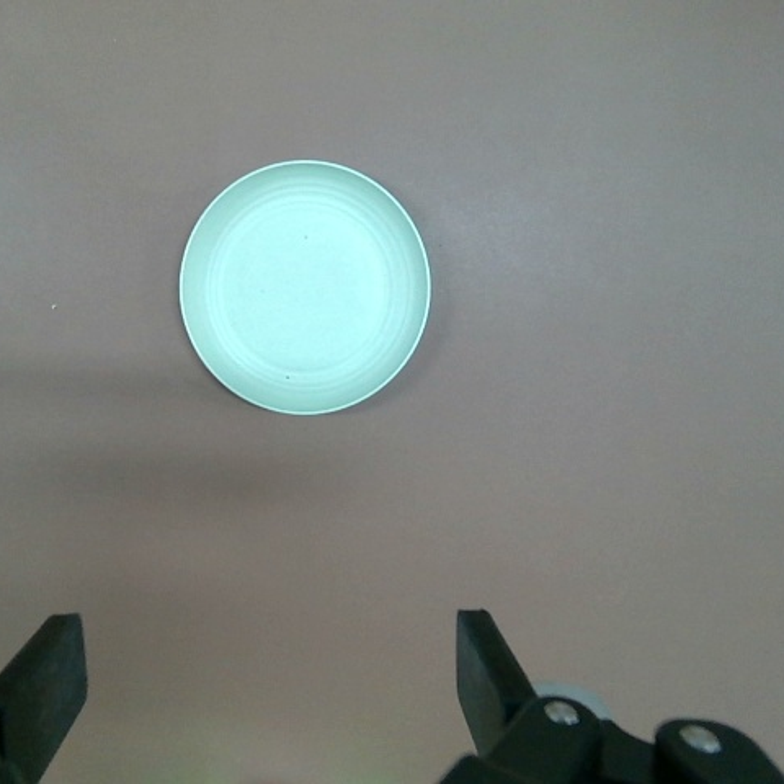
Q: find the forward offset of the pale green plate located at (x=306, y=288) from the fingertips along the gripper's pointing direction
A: 43.1 cm
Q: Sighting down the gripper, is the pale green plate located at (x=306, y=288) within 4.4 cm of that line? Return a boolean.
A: false
